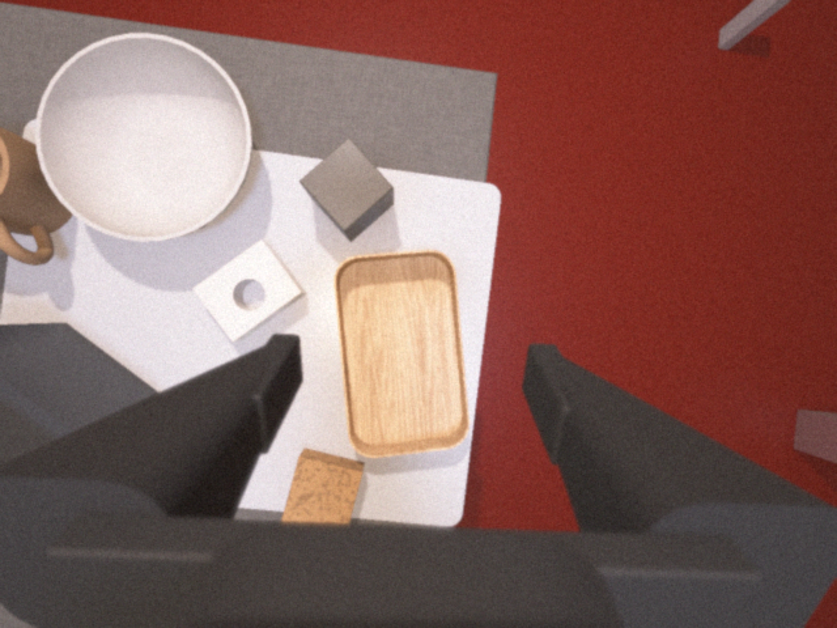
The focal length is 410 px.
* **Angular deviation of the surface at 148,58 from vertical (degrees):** 27
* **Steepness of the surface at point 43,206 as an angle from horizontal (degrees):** 89
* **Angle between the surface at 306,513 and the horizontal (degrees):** 0
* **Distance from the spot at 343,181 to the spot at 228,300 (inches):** 5.0
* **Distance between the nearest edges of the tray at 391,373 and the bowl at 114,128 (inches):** 3.5
